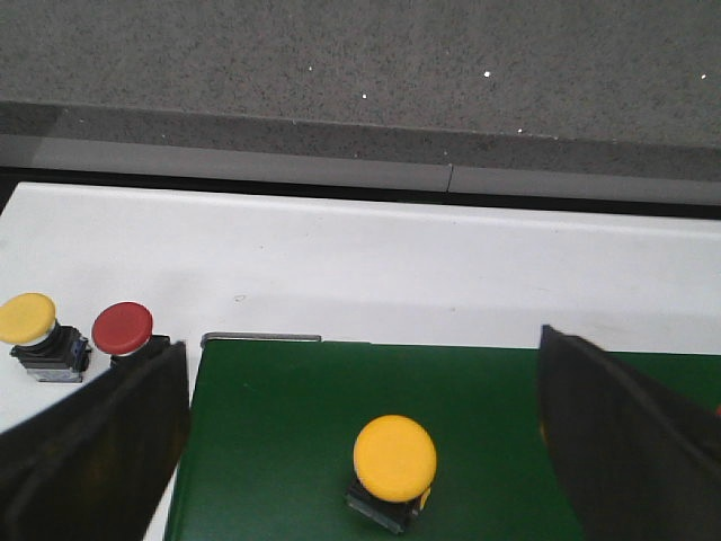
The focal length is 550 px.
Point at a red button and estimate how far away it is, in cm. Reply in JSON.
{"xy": [124, 326], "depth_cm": 36.8}
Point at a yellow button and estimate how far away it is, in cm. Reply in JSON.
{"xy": [394, 451], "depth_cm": 27.3}
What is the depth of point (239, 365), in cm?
35.8
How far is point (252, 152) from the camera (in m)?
0.497
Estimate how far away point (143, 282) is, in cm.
47.4
